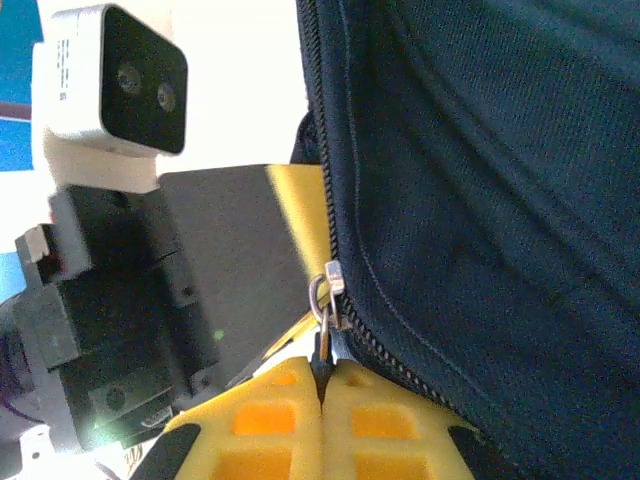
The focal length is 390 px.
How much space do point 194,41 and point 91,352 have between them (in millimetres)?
395

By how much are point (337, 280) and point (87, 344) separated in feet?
0.21

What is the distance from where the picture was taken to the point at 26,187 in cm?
51.6

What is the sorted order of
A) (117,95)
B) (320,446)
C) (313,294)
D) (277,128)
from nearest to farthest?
(320,446), (313,294), (117,95), (277,128)

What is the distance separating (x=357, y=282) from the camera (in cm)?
8.4

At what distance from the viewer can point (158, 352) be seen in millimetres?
115

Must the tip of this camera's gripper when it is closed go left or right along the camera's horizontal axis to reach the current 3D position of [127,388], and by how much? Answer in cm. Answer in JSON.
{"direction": "left", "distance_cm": 5.2}

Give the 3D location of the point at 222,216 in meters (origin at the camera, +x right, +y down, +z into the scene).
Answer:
(-0.025, -0.006, 0.104)

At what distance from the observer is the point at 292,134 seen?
27.1cm

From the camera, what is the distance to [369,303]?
0.267 ft

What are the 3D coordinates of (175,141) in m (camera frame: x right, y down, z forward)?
(-0.056, -0.039, 0.155)

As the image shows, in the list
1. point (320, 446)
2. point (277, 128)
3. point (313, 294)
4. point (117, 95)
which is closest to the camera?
point (320, 446)

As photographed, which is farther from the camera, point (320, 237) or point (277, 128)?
point (277, 128)

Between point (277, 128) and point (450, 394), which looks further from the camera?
point (277, 128)

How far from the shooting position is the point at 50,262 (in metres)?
0.10

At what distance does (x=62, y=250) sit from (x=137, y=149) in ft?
0.17

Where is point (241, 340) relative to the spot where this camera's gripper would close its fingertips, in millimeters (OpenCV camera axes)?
(-21, -7, 9)

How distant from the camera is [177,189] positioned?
10.7 cm

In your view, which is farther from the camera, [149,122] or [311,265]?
[149,122]

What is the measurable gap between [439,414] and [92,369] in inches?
3.35

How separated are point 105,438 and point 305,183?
0.08 m

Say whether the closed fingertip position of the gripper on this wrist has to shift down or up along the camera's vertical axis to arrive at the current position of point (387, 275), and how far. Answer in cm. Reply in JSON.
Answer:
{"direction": "up", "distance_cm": 2.6}

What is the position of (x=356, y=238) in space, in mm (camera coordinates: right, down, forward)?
(9, 0, 88)

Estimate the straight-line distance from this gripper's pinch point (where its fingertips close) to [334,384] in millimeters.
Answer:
17

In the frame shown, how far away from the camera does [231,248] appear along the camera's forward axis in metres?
0.10

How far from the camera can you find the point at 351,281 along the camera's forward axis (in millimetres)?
84

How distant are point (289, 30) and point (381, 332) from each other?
240 millimetres
